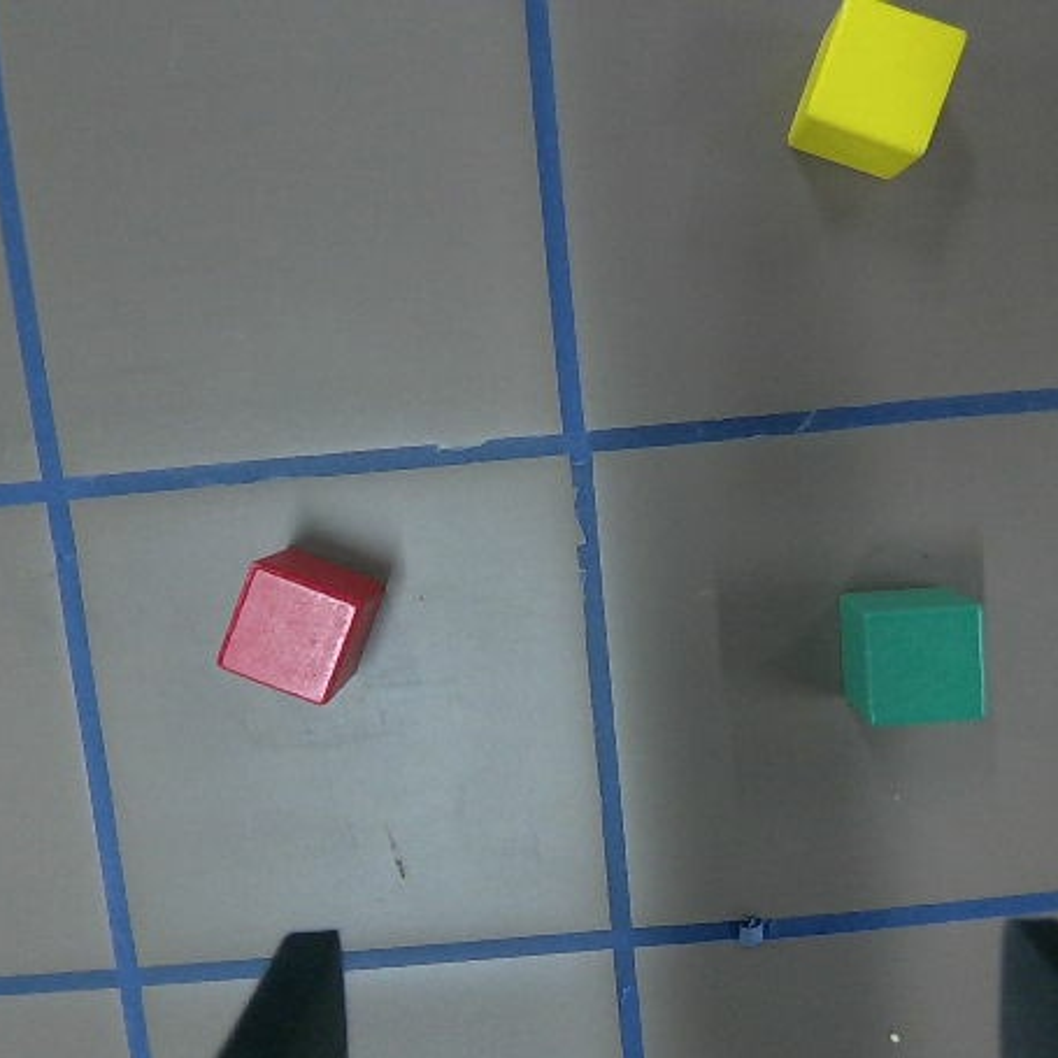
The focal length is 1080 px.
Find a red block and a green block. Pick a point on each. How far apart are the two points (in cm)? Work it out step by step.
Red block: pixel (303, 615), depth ≈ 43.9 cm
Green block: pixel (912, 640), depth ≈ 44.0 cm
Difference across the image ≈ 24.9 cm
Depth difference = 44.0 − 43.9 = 0.1 cm
Distance = √(difference across the image² + depth difference²) = √(24.9² + 0.1²) = 24.9 cm
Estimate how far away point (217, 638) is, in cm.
49.0
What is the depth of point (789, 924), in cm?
50.8
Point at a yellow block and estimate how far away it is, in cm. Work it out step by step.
Pixel: (887, 59)
Edges: (815, 66), (940, 110)
Size in the image = √((940 − 815)² + (110 − 66)²) = 133 px
Real size ≈ 5.0 cm
Depth = focal length × real size / size in the image = 1080 × 5.0 / 133 = 40.6 cm
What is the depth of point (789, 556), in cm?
48.0
